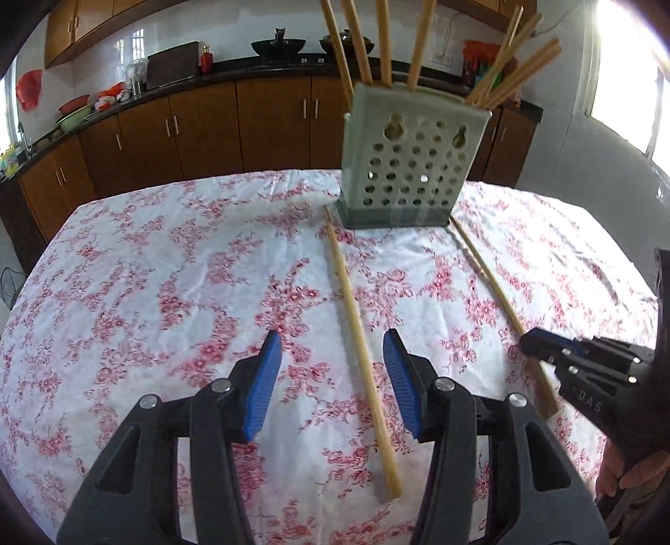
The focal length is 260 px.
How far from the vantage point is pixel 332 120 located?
3.842 feet

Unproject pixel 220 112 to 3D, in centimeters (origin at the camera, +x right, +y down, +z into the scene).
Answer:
(-58.2, -82.4, 103.6)

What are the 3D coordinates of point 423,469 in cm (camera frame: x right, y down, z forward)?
(5.3, 11.4, 11.1)

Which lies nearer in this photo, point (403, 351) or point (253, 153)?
point (403, 351)

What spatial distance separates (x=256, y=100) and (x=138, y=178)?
2.894 feet

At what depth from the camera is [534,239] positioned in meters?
0.287

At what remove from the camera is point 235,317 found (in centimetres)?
17.7

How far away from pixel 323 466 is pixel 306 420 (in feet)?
0.099

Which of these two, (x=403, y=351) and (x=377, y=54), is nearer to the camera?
(x=403, y=351)

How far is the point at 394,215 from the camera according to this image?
10.11 inches

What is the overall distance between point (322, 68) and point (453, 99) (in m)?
1.121

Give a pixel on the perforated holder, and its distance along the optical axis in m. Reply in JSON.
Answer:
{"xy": [408, 164], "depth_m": 0.215}

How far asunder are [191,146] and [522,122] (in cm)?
207.7

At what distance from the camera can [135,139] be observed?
0.993 metres

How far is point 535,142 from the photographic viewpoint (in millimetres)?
1226

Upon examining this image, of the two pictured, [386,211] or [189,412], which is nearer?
[189,412]

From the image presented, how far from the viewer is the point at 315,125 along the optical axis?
1.185m

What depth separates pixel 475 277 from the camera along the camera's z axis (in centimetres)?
22.3
